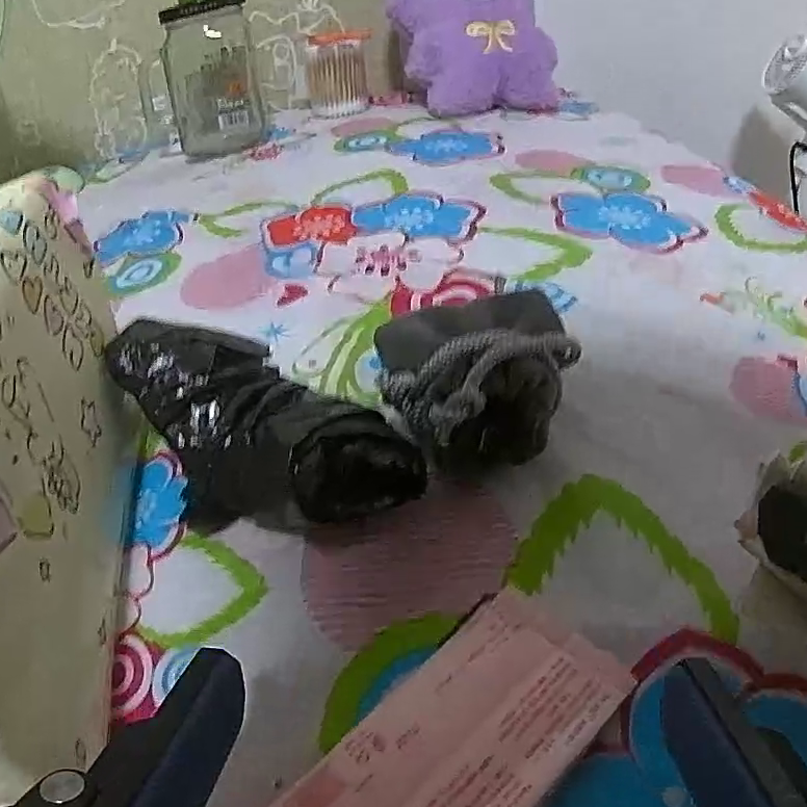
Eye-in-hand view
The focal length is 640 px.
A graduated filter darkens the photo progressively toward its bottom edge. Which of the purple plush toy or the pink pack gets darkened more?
the pink pack

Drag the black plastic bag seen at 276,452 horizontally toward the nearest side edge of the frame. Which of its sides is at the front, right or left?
left

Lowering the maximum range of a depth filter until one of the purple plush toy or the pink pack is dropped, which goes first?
the purple plush toy

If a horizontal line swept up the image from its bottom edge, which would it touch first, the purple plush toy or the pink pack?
the pink pack

